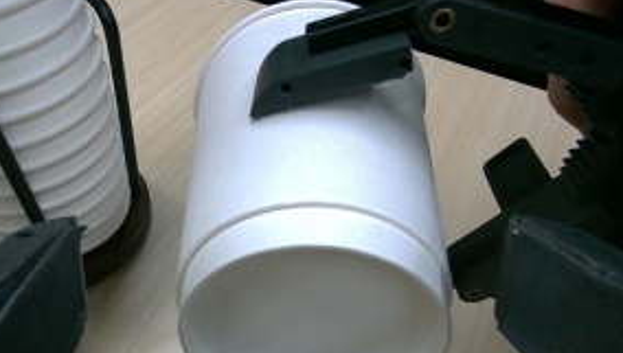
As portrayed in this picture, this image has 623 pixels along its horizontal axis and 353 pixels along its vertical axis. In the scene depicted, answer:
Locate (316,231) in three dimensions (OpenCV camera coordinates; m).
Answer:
(0.001, 0.009, 0.080)

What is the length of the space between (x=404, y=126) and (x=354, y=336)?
0.153 ft

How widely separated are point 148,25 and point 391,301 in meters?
0.431

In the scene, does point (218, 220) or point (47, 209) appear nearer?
point (218, 220)

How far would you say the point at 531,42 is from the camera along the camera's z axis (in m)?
0.096

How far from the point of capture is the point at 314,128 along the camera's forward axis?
0.323 feet

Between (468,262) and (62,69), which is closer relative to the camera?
(468,262)

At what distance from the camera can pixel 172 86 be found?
38.1cm

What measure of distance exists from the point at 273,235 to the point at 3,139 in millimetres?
142

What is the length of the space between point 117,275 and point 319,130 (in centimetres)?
19.9

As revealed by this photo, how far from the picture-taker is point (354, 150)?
0.095 metres

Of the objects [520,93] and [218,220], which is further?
[520,93]

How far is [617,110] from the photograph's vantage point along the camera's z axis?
0.353 ft

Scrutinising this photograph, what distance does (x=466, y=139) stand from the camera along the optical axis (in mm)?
371

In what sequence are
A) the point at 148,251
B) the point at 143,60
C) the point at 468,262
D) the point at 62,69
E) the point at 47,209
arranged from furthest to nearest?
the point at 143,60, the point at 148,251, the point at 47,209, the point at 62,69, the point at 468,262

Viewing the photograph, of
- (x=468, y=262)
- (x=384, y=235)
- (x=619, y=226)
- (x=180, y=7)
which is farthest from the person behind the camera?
(x=180, y=7)

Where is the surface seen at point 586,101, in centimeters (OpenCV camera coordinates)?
(6.0, -1.6, 11.2)

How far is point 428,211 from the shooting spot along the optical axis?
0.095 m

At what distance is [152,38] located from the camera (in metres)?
0.431

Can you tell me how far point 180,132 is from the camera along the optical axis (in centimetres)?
34.2

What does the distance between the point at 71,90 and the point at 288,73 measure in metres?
0.127

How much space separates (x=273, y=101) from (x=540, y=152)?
0.320 m

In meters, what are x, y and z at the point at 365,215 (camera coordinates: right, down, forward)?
(0.009, 0.007, 0.083)
